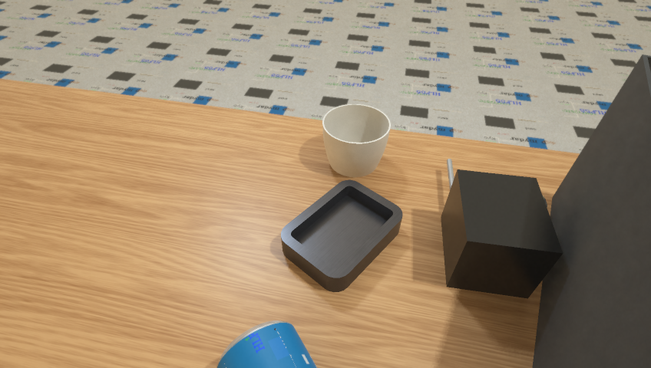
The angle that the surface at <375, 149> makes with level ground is 86°.
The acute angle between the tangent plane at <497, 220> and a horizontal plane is 0°.
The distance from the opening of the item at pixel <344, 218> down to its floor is 13 millimeters.
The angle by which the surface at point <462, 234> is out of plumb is 1°.
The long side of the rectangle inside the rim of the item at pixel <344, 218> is 80 millimeters.
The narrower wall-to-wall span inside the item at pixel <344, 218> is 53 millimeters.
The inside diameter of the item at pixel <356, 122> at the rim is 66 millimeters.
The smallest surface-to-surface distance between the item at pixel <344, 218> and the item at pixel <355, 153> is 21 millimeters.
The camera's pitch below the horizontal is 44°.
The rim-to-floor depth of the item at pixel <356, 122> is 45 millimeters.
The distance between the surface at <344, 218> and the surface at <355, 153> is 65 millimeters.
